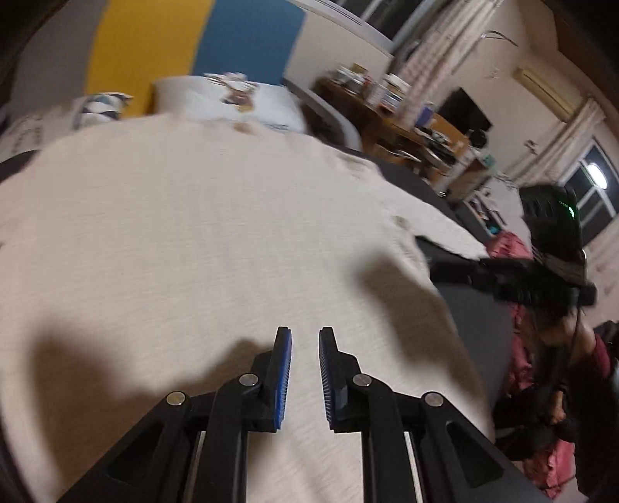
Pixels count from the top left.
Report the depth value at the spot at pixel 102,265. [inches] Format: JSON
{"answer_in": 4.8}
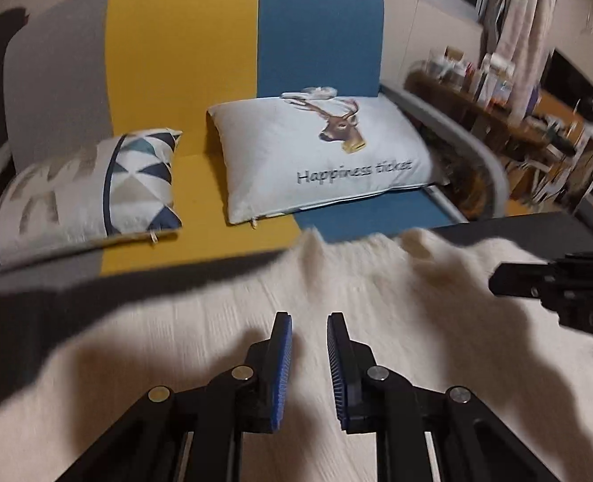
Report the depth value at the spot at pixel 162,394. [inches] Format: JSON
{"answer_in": 2.6}
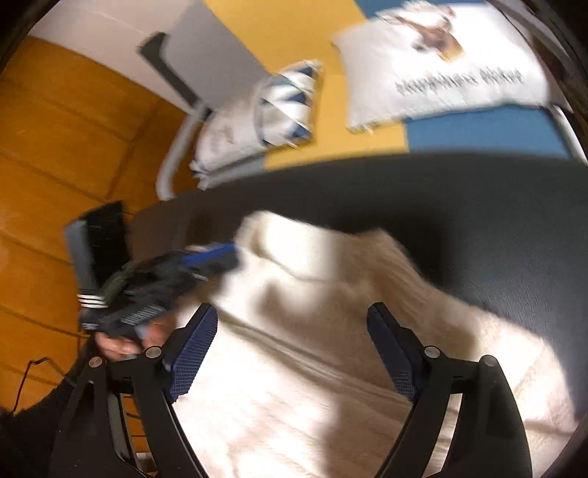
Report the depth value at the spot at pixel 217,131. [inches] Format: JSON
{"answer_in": 24.5}
